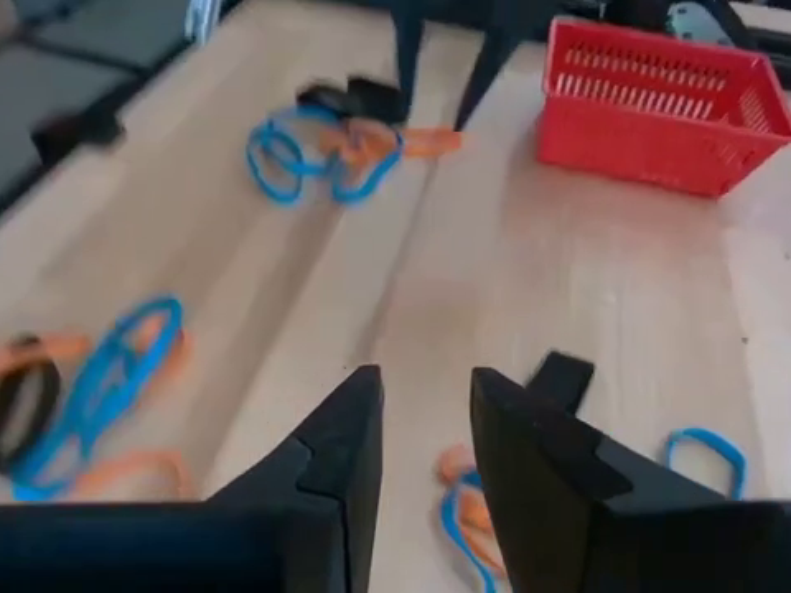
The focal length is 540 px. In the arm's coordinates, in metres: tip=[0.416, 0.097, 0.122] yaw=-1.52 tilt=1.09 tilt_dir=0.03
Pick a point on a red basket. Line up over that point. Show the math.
Red basket: pixel (666, 116)
Going straight down, the gripper lands at: (387, 569)
Gap right in the picture ~ 0.165 m
Gap up in the picture ~ 0.237 m
Picture right, in the arm's axes = (cos(yaw), sin(yaw)) = (cos(-1.52), sin(-1.52)) = (0.051, -0.999)
Picture up, in the arm's axes = (-sin(yaw), cos(yaw)) = (0.999, 0.051)
Move = gap right * picture right + gap up * picture up = 0.165 * (0.051, -0.999) + 0.237 * (0.999, 0.051) = (0.245, -0.153) m
New position = tip + move = (0.416, 0.097) + (0.245, -0.153) = (0.661, -0.056) m
Length of the move = sqrt(0.245**2 + (-0.153)**2) = 0.289 m
Lined up before moving (within 0.02 m)? 0.289 >= 0.02, so no
